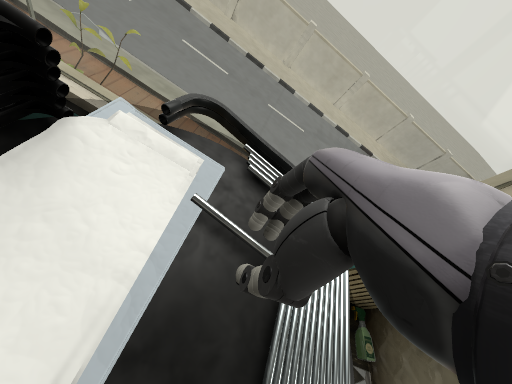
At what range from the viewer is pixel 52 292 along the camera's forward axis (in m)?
0.17

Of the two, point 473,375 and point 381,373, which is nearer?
point 473,375

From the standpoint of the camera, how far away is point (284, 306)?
0.26 meters

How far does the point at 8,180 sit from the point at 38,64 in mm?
113

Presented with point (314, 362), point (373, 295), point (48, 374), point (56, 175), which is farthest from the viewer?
point (314, 362)

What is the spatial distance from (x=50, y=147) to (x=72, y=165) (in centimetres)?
2.7

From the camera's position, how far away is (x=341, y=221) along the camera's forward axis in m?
0.07

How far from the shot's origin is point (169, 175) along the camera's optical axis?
10.78 inches

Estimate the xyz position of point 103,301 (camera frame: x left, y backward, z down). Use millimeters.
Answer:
(137, -181, 98)

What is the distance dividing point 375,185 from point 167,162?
0.27 m

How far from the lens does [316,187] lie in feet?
0.33

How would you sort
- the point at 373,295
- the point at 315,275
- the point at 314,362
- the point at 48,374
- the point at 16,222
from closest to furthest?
the point at 373,295
the point at 315,275
the point at 48,374
the point at 16,222
the point at 314,362

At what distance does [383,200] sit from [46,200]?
27.3cm

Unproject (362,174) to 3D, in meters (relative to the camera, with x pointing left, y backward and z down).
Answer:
(-0.038, -0.073, -0.006)

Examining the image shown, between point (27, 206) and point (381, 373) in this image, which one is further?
point (381, 373)

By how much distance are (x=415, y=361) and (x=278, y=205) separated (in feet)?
3.94

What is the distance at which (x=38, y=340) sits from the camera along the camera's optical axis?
15.0 centimetres

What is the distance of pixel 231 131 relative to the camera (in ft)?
1.28

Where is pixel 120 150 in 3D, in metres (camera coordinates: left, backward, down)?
(0.171, -0.253, -0.052)

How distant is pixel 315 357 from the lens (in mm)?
253

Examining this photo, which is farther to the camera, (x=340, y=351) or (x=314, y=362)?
(x=340, y=351)

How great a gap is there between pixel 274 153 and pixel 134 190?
24.4cm

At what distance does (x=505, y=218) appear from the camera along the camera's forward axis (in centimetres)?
3.9
